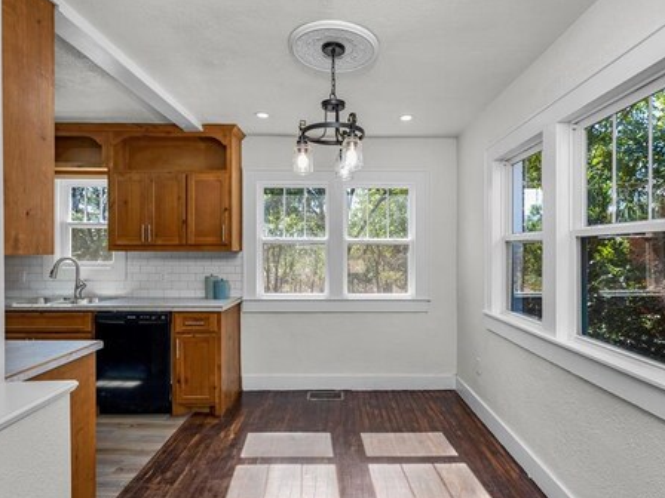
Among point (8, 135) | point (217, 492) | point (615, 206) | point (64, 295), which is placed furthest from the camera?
point (64, 295)

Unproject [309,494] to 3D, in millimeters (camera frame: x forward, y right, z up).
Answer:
(2445, -126, -1379)

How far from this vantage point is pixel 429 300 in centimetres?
441

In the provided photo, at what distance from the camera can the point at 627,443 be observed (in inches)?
69.2

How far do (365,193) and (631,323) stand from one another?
2.89 meters

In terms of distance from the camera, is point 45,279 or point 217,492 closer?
point 217,492

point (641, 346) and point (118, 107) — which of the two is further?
point (118, 107)

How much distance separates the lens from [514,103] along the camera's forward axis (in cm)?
298

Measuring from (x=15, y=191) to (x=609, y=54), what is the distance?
8.17 feet

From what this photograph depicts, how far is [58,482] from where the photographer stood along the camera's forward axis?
151cm

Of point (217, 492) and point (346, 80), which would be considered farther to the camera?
point (346, 80)

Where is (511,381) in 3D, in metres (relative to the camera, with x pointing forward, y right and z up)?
(2.98, 1.22, -0.91)

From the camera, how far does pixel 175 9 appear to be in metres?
2.13

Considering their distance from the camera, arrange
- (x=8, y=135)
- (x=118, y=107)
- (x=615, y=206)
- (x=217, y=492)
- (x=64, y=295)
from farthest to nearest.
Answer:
(x=64, y=295) → (x=118, y=107) → (x=217, y=492) → (x=615, y=206) → (x=8, y=135)

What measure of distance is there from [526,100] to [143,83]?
7.92 ft

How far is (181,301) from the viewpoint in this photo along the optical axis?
4031mm

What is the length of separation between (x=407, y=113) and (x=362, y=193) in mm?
1037

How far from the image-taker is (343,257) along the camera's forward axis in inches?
174

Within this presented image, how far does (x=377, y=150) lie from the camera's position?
4.45m

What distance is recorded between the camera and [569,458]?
7.18 feet

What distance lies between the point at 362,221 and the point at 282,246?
846 mm

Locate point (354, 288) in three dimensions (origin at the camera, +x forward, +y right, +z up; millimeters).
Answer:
(4482, 223, -404)

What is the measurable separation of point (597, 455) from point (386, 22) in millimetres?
2262
